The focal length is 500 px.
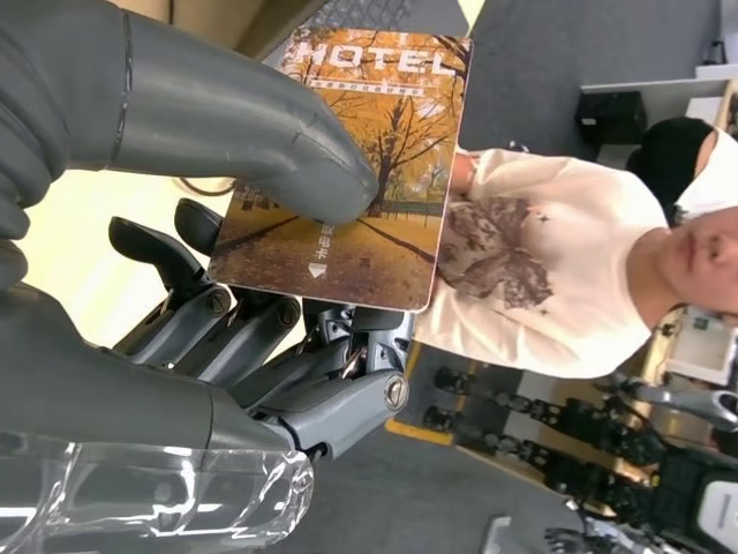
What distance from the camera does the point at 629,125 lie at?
2815 millimetres

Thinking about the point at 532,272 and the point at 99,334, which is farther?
the point at 532,272

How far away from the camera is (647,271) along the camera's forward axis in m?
0.759

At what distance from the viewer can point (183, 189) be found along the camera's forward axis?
44.1cm

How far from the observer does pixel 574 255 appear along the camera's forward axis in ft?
2.709

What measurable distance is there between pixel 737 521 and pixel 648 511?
24.2 cm

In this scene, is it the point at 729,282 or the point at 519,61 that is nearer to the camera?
the point at 729,282

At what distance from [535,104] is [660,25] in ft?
6.517

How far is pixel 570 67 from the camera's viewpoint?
2738mm

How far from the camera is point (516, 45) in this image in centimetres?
230.4

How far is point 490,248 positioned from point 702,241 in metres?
0.336

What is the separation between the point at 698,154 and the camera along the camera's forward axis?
1.762 m

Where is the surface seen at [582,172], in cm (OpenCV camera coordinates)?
(38.1, -18.6, 88.9)

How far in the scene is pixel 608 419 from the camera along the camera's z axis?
6.090 feet

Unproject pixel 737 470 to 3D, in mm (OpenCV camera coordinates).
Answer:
(1140, 598, 1526)

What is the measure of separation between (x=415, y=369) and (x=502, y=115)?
1236mm

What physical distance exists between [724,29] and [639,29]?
232.6cm

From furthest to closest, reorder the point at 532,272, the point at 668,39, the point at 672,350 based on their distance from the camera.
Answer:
the point at 668,39, the point at 672,350, the point at 532,272

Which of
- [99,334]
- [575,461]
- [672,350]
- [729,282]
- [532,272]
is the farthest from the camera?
[672,350]

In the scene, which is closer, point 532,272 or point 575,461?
point 532,272

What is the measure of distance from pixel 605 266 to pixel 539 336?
15.5 centimetres

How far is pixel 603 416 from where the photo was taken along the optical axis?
187.7cm

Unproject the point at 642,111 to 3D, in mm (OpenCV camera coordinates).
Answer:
(1524, -921, 2774)
